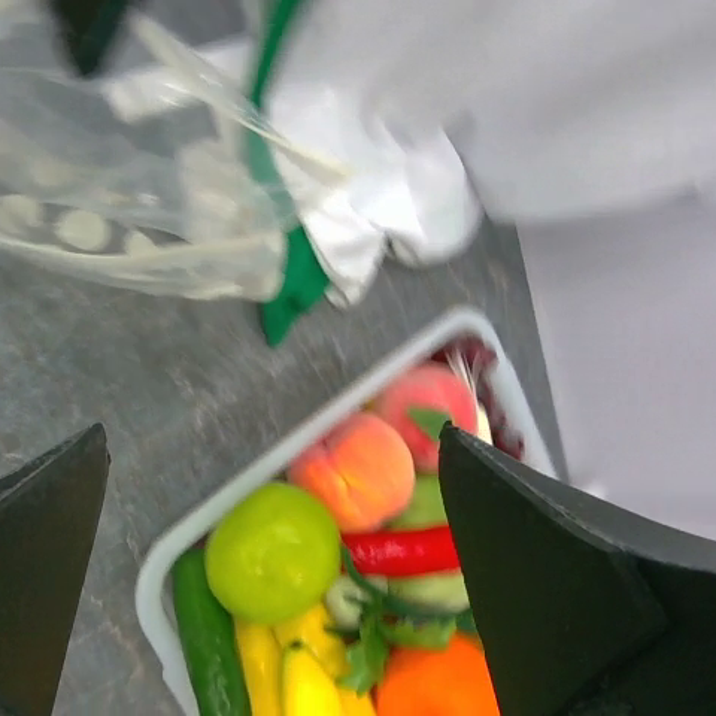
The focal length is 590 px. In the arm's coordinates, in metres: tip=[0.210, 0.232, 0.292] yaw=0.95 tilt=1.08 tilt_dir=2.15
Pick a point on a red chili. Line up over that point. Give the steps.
Red chili: pixel (403, 552)
Where the gripper would land: (38, 428)
Error right in the picture ≈ 0.179 m
Error up in the picture ≈ -0.076 m
Picture right, in the arm's axes = (cos(yaw), sin(yaw)) = (cos(0.95), sin(0.95)) = (0.582, 0.813)
Picture up, in the arm's axes = (-sin(yaw), cos(yaw)) = (-0.813, 0.582)
Move = error right · picture right + error up · picture up = 0.179 · (0.582, 0.813) + (-0.076) · (-0.813, 0.582) = (0.166, 0.101) m
Goal = tip + move = (0.210, 0.232) + (0.166, 0.101) = (0.376, 0.333) m
Distance to move = √(0.166² + 0.101²) = 0.194 m
Lined up before moving (within 0.02 m)? 0.194 ≥ 0.02, so no
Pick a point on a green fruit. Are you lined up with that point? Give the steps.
Green fruit: pixel (273, 558)
Where the gripper would land: (38, 428)
Error right in the picture ≈ 0.084 m
Error up in the picture ≈ -0.066 m
Picture right, in the arm's axes = (cos(yaw), sin(yaw)) = (cos(0.95), sin(0.95)) = (0.582, 0.813)
Picture up, in the arm's axes = (-sin(yaw), cos(yaw)) = (-0.813, 0.582)
Move = error right · picture right + error up · picture up = 0.084 · (0.582, 0.813) + (-0.066) · (-0.813, 0.582) = (0.103, 0.030) m
Goal = tip + move = (0.210, 0.232) + (0.103, 0.030) = (0.313, 0.262) m
Distance to move = √(0.103² + 0.030²) = 0.107 m
Lined up (within 0.02 m)? 0.107 ≥ 0.02, so no
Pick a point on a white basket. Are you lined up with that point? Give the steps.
White basket: pixel (463, 321)
Where the gripper would land: (38, 428)
Error right in the picture ≈ 0.293 m
Error up in the picture ≈ 0.079 m
Picture right, in the arm's axes = (cos(yaw), sin(yaw)) = (cos(0.95), sin(0.95)) = (0.582, 0.813)
Picture up, in the arm's axes = (-sin(yaw), cos(yaw)) = (-0.813, 0.582)
Move = error right · picture right + error up · picture up = 0.293 · (0.582, 0.813) + 0.079 · (-0.813, 0.582) = (0.106, 0.284) m
Goal = tip + move = (0.210, 0.232) + (0.106, 0.284) = (0.316, 0.516) m
Distance to move = √(0.106² + 0.284²) = 0.303 m
Lined up (within 0.02 m)? 0.303 ≥ 0.02, so no
